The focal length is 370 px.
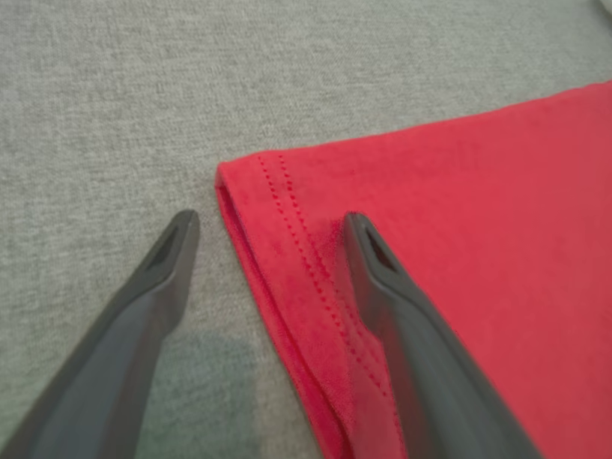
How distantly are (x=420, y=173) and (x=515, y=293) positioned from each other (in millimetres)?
48

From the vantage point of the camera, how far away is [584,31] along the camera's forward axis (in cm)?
22.9

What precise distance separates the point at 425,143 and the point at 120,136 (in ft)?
0.340

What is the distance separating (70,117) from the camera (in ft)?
0.308

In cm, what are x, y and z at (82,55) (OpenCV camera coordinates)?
(-6.9, -5.5, 10.2)

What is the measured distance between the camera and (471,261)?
0.407ft

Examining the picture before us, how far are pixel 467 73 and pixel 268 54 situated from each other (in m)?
0.090

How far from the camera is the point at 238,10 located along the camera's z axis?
13.2 centimetres

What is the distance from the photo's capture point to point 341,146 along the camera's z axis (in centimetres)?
12.1

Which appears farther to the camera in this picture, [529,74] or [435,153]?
[529,74]

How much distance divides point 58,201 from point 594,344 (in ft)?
0.550

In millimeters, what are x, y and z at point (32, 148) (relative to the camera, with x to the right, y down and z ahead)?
(-73, -22, 87)

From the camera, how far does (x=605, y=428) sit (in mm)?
119

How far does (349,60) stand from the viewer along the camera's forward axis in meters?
0.141

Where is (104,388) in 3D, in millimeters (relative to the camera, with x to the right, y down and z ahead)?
(-34, 27, 59)

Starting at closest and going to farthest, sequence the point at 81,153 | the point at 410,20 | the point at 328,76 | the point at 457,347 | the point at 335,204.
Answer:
the point at 457,347 < the point at 81,153 < the point at 335,204 < the point at 328,76 < the point at 410,20

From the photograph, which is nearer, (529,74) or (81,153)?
(81,153)

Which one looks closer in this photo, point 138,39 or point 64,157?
point 64,157

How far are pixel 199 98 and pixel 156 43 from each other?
0.026m

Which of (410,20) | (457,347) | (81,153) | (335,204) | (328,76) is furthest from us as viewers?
(410,20)

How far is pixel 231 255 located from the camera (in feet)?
0.324

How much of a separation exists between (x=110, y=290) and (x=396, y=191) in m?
0.091

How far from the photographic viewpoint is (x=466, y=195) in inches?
5.28
